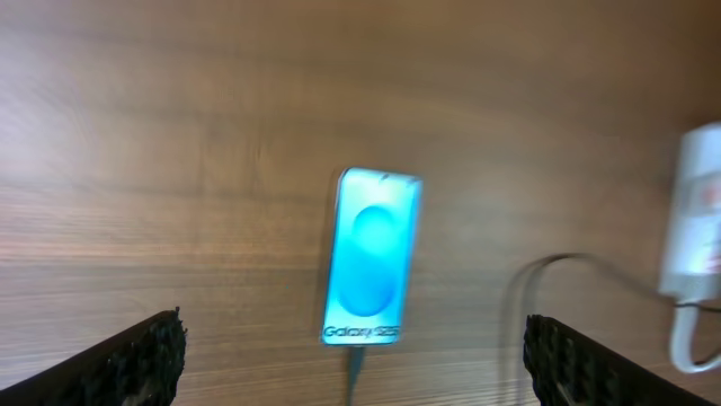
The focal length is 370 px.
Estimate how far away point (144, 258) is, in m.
0.26
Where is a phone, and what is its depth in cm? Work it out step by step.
Location: (379, 195)
Edge pixels: (362, 345), (381, 172)
Span in the image = √((381 - 362)² + (345 - 172)²) = 174 px
Physical span ≈ 14.7 cm
Distance = focal length × physical span / span in the image = 370 × 14.7 / 174 = 31.3 cm
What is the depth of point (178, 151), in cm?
25.7
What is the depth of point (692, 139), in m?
0.43
